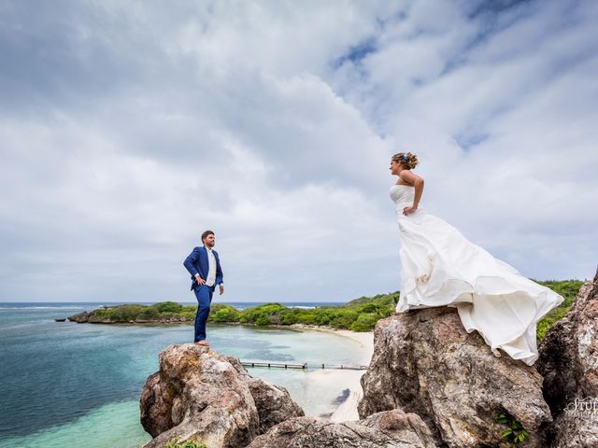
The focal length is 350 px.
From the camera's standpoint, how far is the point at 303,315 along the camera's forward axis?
6259 cm

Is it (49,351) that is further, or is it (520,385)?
(49,351)

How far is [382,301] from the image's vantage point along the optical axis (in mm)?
63938

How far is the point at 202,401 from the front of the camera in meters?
6.65

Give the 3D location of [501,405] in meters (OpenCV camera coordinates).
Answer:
(2.73, 2.45, 4.75)

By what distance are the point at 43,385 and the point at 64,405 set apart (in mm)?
6107

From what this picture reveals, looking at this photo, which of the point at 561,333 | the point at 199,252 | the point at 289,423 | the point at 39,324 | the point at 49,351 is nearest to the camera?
the point at 289,423

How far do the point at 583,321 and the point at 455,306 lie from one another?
1.70 meters

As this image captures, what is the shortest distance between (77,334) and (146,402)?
53.2m

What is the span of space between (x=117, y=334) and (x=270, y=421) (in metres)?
51.5

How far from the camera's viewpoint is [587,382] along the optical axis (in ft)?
15.3

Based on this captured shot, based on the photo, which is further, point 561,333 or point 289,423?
point 561,333

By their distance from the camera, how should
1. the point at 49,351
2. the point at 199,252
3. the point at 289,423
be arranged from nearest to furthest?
the point at 289,423 < the point at 199,252 < the point at 49,351

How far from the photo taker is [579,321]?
17.1ft

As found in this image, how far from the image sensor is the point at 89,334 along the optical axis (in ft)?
171

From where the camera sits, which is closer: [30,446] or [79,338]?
[30,446]

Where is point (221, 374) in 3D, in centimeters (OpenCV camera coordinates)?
(-159, 311, 727)

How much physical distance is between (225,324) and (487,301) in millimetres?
66830

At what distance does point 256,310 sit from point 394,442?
221 feet

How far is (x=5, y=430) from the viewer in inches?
590

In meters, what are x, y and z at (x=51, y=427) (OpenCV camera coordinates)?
(-10.59, 8.71, 15.10)

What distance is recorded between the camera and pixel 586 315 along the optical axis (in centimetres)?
513

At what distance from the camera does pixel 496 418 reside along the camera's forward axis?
478cm
